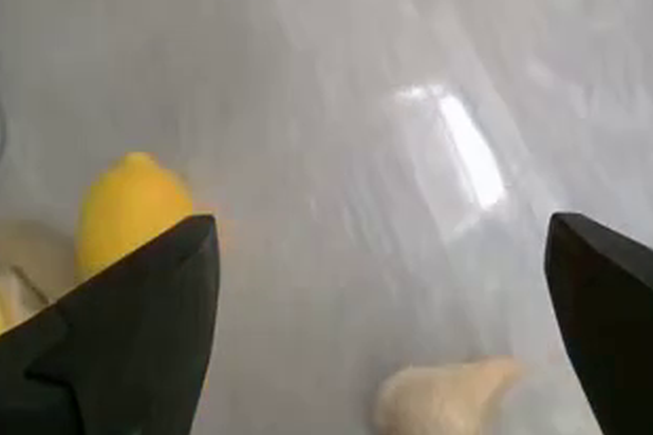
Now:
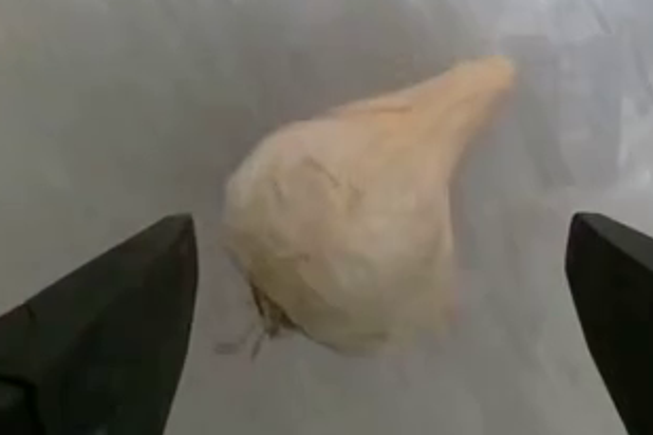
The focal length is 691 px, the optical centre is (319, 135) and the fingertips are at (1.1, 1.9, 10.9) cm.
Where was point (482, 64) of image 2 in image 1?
[506, 360]
